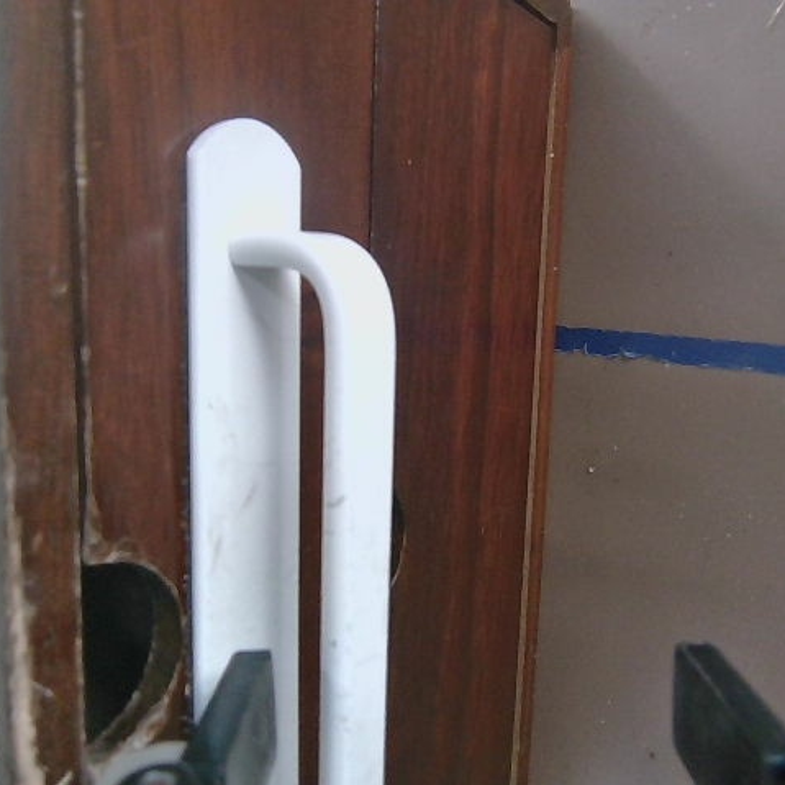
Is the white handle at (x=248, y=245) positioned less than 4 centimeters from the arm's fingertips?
no
